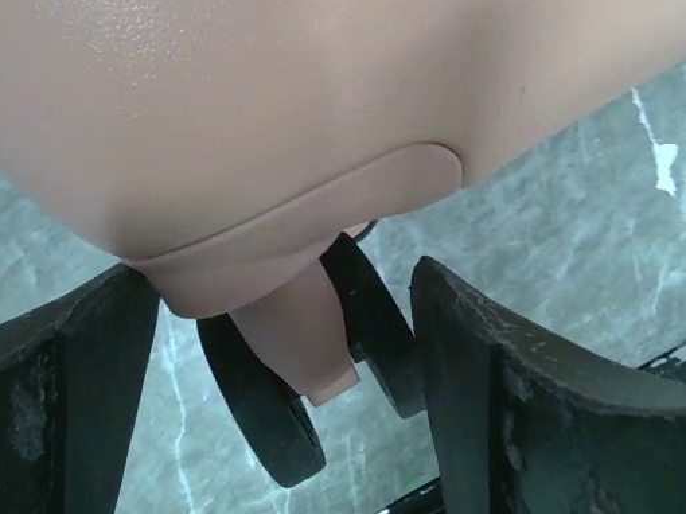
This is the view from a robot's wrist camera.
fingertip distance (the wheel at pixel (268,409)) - 37 millimetres
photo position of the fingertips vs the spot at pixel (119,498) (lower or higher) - higher
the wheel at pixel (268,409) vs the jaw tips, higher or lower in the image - lower
